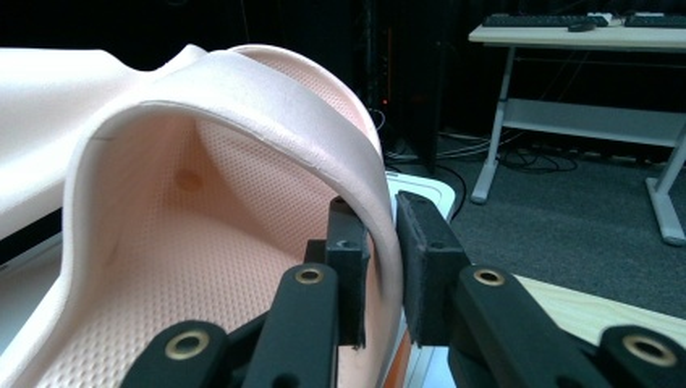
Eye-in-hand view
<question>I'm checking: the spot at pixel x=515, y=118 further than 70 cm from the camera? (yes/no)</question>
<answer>Yes</answer>
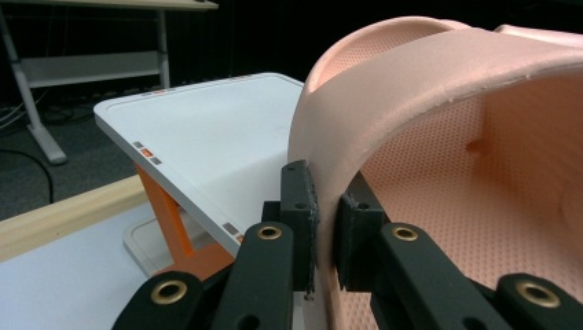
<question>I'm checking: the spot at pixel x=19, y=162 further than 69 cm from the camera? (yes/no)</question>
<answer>Yes</answer>
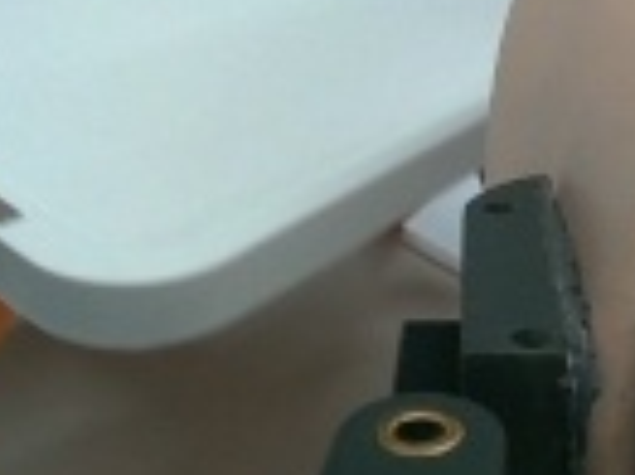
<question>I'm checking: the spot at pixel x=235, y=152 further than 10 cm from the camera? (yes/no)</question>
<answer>Yes</answer>
